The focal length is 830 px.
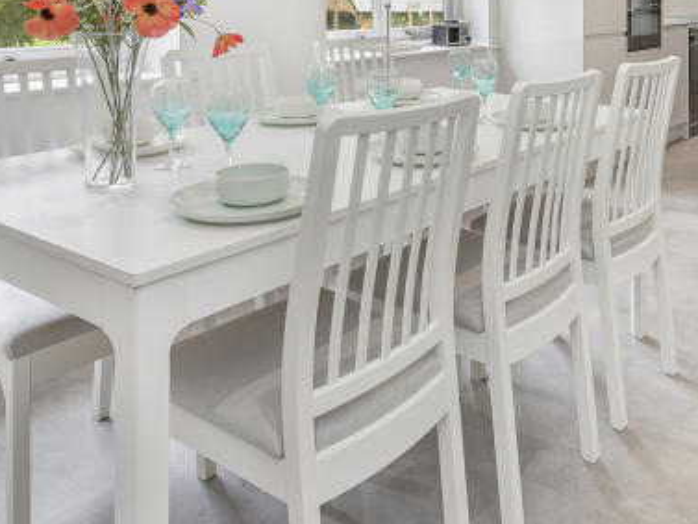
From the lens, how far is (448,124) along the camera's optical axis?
1.35 metres

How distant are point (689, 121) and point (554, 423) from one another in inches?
188

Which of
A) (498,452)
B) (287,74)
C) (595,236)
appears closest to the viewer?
(498,452)

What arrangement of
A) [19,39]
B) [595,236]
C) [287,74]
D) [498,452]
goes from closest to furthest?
[498,452] → [595,236] → [19,39] → [287,74]

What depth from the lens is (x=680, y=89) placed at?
6.18m

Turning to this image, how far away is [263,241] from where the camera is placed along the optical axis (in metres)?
1.38

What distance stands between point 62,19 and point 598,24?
4075 millimetres

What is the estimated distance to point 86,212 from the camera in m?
1.56

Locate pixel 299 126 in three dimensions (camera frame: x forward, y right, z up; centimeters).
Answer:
(242, -13, 40)

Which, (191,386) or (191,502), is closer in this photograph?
(191,386)

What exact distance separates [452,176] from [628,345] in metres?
1.52

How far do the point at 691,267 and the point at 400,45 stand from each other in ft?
6.97

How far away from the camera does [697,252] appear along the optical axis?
3506mm

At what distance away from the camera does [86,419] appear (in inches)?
97.7

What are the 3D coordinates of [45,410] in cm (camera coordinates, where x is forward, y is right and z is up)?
(257, -81, -39)

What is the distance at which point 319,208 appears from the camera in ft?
4.01

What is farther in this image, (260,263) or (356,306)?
(356,306)

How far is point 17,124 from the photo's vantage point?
301 centimetres

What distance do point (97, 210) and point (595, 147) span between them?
138cm

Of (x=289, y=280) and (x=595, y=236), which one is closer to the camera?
(x=289, y=280)

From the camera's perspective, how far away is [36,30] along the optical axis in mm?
1529

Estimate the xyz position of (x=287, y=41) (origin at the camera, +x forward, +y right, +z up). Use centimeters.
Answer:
(376, -27, 101)

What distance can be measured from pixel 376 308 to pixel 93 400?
116 cm
